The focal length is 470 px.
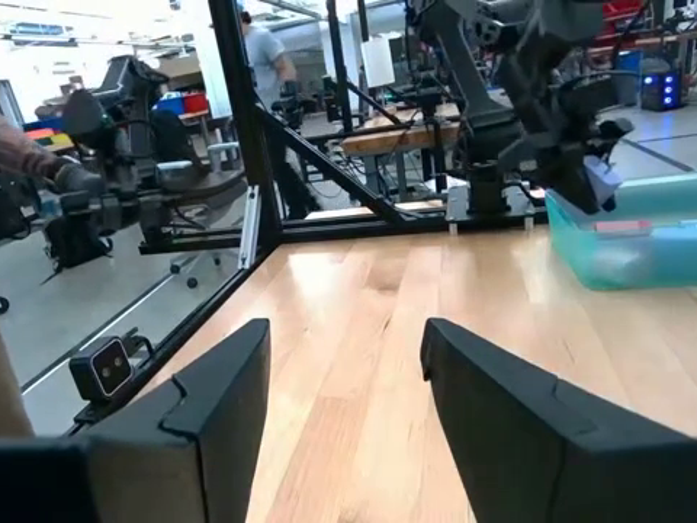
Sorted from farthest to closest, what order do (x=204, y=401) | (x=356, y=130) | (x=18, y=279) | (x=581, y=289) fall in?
(x=18, y=279) > (x=356, y=130) > (x=581, y=289) > (x=204, y=401)

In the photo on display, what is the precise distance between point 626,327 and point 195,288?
111.69 inches

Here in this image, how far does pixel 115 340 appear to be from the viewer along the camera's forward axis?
1.444ft

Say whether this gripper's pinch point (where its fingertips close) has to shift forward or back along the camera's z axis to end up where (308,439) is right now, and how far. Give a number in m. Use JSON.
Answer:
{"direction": "forward", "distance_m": 0.247}

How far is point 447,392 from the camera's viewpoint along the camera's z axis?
95 millimetres

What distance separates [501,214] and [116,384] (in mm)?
570

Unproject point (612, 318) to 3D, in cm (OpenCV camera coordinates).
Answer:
(24.3, 5.3, 45.6)

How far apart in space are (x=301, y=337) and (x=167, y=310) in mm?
2463

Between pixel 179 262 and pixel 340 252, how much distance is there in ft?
9.958

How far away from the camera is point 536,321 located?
471mm

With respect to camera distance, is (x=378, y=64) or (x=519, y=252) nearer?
(x=519, y=252)

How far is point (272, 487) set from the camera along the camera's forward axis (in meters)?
0.317

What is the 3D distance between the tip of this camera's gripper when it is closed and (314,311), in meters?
0.454

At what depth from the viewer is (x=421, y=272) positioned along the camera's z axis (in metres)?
0.618

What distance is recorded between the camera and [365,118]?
7.667ft

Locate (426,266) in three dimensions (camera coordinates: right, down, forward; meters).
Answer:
(0.101, 0.007, 0.636)

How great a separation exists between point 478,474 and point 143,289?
3.335m

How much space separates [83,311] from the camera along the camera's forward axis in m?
2.894

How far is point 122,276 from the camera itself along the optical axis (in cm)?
340.9

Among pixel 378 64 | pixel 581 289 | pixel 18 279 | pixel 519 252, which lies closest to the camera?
pixel 581 289

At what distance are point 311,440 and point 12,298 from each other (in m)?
3.844

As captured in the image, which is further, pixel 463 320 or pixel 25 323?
pixel 25 323

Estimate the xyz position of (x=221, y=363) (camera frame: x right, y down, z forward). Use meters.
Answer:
(-0.022, 0.017, 0.078)

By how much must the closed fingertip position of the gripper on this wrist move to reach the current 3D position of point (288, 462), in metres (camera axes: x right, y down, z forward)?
(-0.045, 0.127, 0.227)

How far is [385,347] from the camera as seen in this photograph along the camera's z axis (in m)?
0.463

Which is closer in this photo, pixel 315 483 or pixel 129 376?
pixel 315 483

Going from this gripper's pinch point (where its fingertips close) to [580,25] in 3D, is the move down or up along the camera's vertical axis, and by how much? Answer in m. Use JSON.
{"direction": "up", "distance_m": 0.248}
